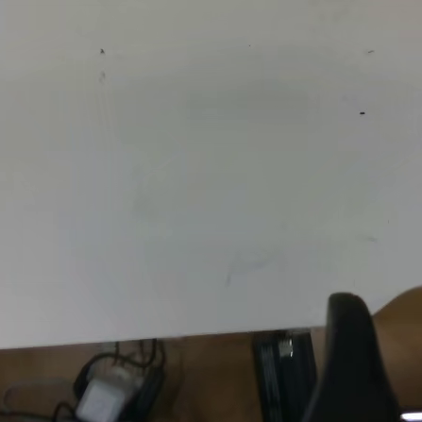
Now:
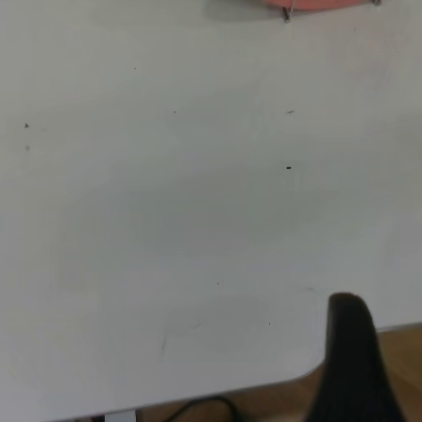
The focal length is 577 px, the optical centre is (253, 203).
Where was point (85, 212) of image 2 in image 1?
[157, 144]
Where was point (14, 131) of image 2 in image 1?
[90, 55]
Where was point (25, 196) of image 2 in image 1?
[101, 123]
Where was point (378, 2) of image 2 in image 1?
out of view
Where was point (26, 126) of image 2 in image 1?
[102, 49]
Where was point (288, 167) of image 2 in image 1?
[361, 112]
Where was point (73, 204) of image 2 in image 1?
[145, 134]
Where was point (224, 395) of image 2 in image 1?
[280, 329]
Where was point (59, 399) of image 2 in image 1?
[130, 319]
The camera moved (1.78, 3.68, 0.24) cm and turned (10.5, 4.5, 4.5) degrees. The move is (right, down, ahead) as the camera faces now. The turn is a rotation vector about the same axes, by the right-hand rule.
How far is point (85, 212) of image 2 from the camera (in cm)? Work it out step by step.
In image 1: (157, 144)
Lens distortion: small
Corrected for the turn = (157, 144) rotated by (-10.5, -4.5, -4.5) degrees = (109, 260)
Shift in y = 260 − 212 = 48 px
Pixels from centre = 260 − 203 = 57 px
Depth = (focal length × move down − pixels from centre × move ahead) ÷ shift = (577 × 3.68 − 57 × 0.24) ÷ 48 = (2123.36 − 13.68) ÷ 48 = 2109.68 ÷ 48 = 44.0 cm
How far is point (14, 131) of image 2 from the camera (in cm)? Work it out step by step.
In image 1: (90, 55)
Lens distortion: small
Corrected for the turn = (90, 55) rotated by (-10.5, -4.5, -4.5) degrees = (38, 176)
Shift in y = 176 − 131 = 45 px
Pixels from centre = 176 − 203 = -27 px
Depth = (focal length × move down − pixels from centre × move ahead) ÷ shift = (577 × 3.68 − (-27) × 0.24) ÷ 45 = (2123.36 − (-6.48)) ÷ 45 = 2129.84 ÷ 45 = 47.3 cm
